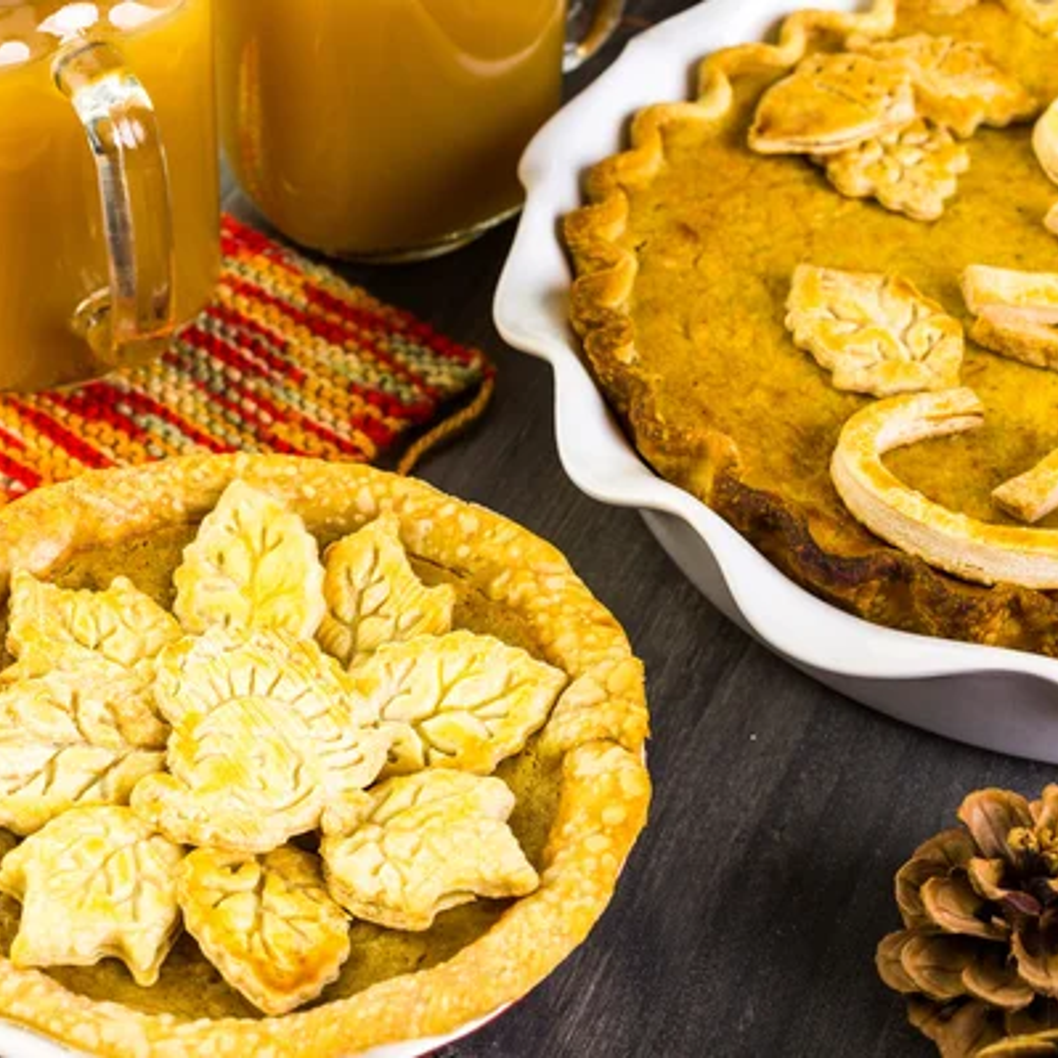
Quick sanity check: the glass mug handle at (123, 202) more than 1000 mm out from the camera? Answer yes or no.
no
distance the spot at pixel (189, 558) and the glass mug handle at (123, 202)
A rough figure will do.
89 mm
Tell me the distance from the camera to the spot at pixel (422, 608). A rough figure will do.
631 mm
Say the depth of the spot at pixel (849, 483). A rough figure will do.
651 mm
the depth at the spot at pixel (189, 558)? A rough figure will do.
637 mm
Say the depth of the spot at pixel (788, 812). A rough figure will do.
661 mm
How far is the spot at pixel (422, 608) from the spot at pixel (788, 812)? A rough figure will do.
96 mm
